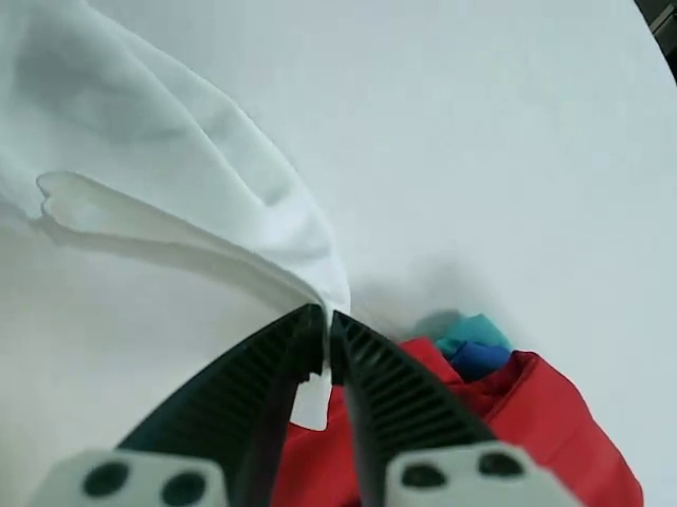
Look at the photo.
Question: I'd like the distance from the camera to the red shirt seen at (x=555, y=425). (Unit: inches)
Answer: 8.7

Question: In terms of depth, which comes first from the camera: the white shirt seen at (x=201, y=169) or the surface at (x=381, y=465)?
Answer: surface at (x=381, y=465)

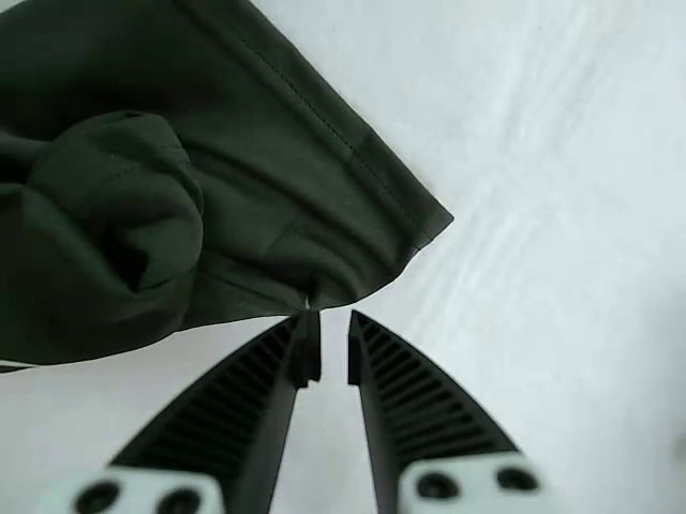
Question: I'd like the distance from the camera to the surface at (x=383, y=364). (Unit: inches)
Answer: 4.3

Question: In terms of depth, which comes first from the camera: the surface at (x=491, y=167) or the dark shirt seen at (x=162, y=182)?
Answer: dark shirt seen at (x=162, y=182)

